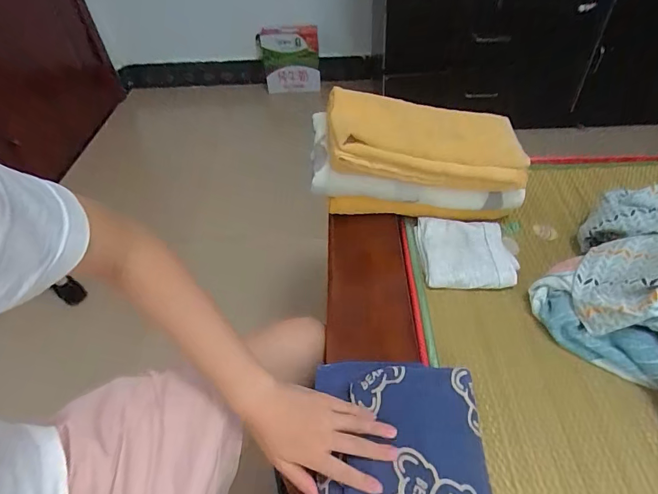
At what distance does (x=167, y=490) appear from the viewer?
0.394 m

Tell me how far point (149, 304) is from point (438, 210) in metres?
0.479

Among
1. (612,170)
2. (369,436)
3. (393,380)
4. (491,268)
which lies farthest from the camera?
(612,170)

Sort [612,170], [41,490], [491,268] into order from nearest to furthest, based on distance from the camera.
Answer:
[41,490]
[491,268]
[612,170]

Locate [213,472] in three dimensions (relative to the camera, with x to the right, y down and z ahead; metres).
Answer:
(-0.118, 0.231, 0.427)

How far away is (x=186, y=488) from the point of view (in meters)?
0.403

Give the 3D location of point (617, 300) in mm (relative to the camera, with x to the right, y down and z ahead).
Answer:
(364, 67, 508)

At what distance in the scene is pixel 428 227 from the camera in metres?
0.699

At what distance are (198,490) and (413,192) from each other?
485mm

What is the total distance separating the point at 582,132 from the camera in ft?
5.759

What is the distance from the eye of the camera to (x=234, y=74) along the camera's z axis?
203.6 centimetres

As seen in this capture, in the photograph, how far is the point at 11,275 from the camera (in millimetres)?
279

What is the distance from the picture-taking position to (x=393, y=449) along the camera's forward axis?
435 millimetres

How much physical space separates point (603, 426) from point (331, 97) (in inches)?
23.02

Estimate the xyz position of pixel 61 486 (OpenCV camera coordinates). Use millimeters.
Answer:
(-228, 205, 361)

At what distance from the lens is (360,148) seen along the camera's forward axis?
58.4 centimetres

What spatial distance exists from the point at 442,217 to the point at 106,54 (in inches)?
69.88

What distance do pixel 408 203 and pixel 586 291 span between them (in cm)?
28.6

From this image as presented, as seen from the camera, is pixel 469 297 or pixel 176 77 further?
pixel 176 77

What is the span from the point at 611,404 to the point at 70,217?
0.616 m

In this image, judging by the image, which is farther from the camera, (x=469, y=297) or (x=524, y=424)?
(x=469, y=297)

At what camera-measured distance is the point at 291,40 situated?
5.900 ft

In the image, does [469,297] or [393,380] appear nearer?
[393,380]
